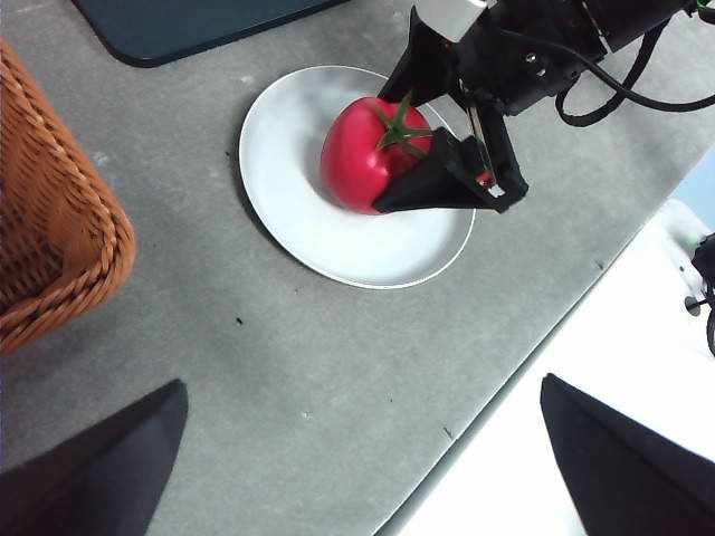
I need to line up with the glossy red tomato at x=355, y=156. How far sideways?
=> 0.8 centimeters to the left
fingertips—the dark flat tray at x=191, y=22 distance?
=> 36.3 centimeters
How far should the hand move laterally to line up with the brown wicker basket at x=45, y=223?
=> 17.8 centimeters to the left
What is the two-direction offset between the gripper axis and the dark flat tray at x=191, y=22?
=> 13.2 centimeters to the left, 11.0 centimeters up
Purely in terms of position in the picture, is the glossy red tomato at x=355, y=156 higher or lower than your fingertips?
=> higher
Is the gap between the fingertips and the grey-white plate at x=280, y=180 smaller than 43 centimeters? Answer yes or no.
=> yes
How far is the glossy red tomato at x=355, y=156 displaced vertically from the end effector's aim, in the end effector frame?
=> 2.3 centimeters up
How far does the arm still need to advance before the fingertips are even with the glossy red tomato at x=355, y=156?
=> 23.4 centimeters
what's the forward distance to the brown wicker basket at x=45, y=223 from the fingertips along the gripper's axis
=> 16.8 centimeters
